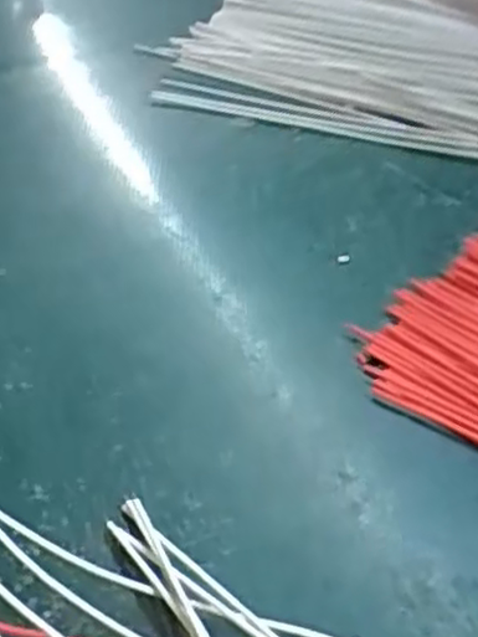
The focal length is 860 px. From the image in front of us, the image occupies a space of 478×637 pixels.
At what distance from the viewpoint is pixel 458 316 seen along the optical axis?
219 mm

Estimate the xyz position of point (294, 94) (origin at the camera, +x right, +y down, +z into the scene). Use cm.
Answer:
(1.9, -7.5, 29.3)

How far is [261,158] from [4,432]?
4.78 inches

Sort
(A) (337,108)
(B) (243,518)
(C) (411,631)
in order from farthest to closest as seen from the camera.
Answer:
(A) (337,108) > (B) (243,518) > (C) (411,631)

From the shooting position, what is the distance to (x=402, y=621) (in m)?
0.171

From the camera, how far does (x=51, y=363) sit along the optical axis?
0.733ft

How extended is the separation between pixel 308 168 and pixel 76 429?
0.370 feet

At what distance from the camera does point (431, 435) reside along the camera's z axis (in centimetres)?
20.2

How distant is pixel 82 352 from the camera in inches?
8.85

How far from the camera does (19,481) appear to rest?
0.649 feet

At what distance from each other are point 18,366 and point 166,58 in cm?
14.4

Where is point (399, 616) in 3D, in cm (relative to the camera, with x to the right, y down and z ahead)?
(3.2, 6.0, 17.2)

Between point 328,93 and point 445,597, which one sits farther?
point 328,93

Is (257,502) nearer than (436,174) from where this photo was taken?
Yes

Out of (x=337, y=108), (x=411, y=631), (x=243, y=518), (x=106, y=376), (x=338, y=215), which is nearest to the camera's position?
(x=411, y=631)

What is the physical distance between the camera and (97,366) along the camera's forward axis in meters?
0.221

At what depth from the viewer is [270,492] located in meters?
0.195

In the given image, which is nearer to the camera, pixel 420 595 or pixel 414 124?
pixel 420 595

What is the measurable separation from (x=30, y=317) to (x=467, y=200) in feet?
0.431

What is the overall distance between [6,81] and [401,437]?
0.668 ft

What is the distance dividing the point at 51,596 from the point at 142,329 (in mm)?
77

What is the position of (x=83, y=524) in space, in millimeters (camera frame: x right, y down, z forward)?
(-34, 46, 191)

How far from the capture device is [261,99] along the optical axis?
11.53 inches
